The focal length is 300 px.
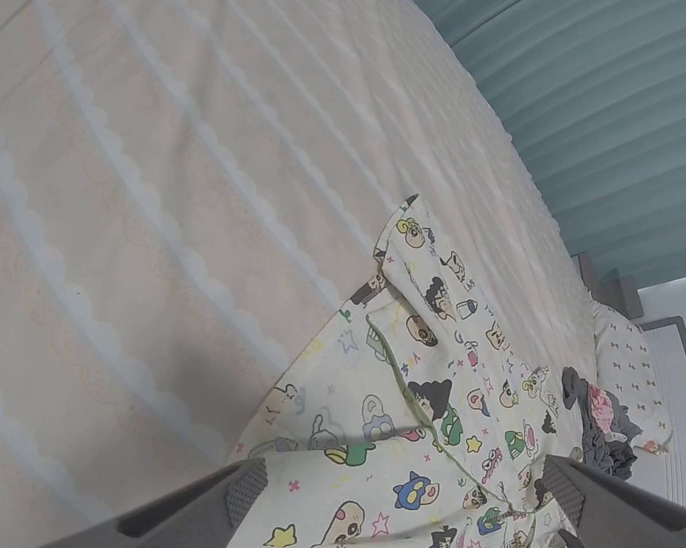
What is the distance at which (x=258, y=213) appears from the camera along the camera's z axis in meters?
0.253

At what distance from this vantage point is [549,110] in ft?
3.437

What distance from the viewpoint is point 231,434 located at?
17.8 cm

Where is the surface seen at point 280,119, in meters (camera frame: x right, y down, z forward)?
(-0.069, -0.163, 0.304)

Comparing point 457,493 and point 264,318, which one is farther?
point 457,493

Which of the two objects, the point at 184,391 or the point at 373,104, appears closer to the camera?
the point at 184,391

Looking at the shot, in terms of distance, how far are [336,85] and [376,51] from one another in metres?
0.206

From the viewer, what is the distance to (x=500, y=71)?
1.060 meters

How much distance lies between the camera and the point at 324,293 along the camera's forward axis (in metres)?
0.265

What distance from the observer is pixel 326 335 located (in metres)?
0.247

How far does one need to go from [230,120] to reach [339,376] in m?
0.251

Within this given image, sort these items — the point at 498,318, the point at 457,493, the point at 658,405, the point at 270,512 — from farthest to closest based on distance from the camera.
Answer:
the point at 658,405 > the point at 498,318 > the point at 457,493 > the point at 270,512

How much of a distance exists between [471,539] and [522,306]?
0.440 metres

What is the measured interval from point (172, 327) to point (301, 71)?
1.118 feet

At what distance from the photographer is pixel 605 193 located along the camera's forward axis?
1103mm

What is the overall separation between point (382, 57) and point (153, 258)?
0.546 m

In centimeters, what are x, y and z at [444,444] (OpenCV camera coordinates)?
(10.0, 17.6, 26.3)

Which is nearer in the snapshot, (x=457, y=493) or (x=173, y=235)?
(x=173, y=235)

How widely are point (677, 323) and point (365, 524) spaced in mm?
1798

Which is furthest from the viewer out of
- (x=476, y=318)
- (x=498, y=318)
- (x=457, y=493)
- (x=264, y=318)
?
(x=498, y=318)

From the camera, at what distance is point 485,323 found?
0.396 m

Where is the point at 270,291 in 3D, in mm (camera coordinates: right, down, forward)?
(-57, 13, 236)

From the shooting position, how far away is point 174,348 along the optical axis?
0.589 ft
